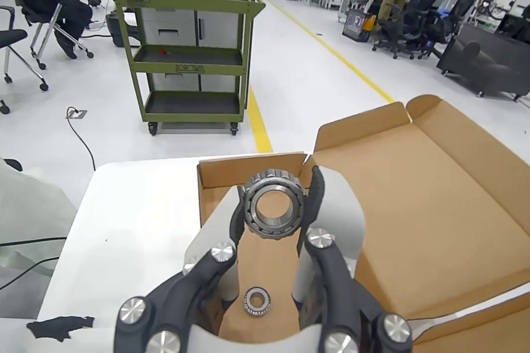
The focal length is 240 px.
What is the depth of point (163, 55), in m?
1.336
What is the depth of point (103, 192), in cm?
44.9
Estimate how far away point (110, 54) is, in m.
2.360
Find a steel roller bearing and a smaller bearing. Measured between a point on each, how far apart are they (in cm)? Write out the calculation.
Steel roller bearing: pixel (273, 207), depth ≈ 44.3 cm
Smaller bearing: pixel (257, 301), depth ≈ 32.9 cm
Gap across the image ≈ 12.5 cm
Depth gap = 44.3 - 32.9 = 11.4 cm
Total distance = √(gap across the image² + depth gap²) = √(12.5² + 11.4²) = 16.9 cm
